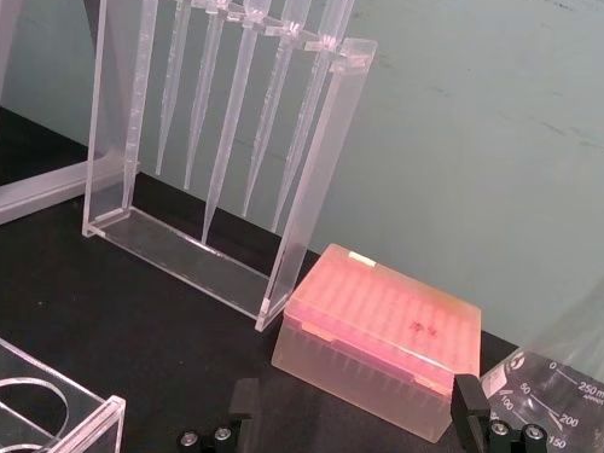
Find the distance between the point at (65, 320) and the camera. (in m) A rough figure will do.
0.28
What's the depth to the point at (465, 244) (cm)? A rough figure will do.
68
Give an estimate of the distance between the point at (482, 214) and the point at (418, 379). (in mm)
448
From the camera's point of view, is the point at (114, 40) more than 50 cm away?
No
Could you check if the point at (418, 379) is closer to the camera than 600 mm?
Yes
